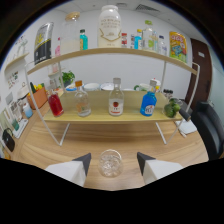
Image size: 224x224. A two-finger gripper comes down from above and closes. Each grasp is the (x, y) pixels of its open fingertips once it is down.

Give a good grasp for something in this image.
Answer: [[96, 167], [124, 166]]

